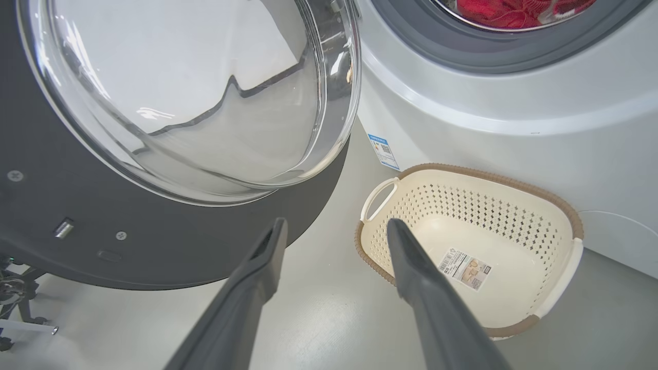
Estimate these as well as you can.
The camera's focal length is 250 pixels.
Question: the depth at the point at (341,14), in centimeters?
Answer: 24.6 cm

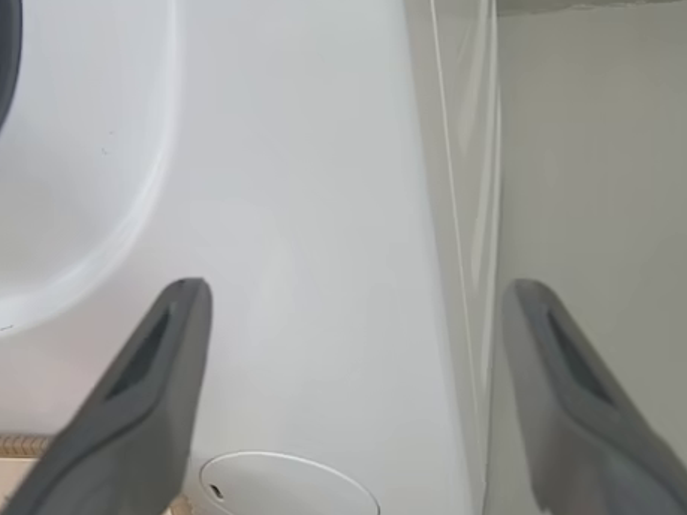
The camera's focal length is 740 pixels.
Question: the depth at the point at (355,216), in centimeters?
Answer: 25.2 cm

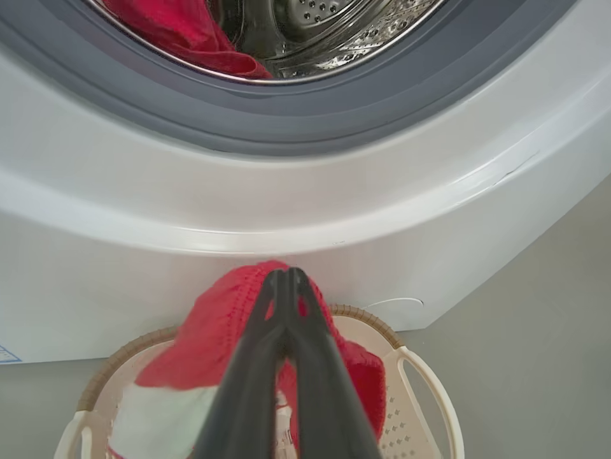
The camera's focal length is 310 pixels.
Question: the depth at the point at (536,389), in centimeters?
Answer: 44.7 cm

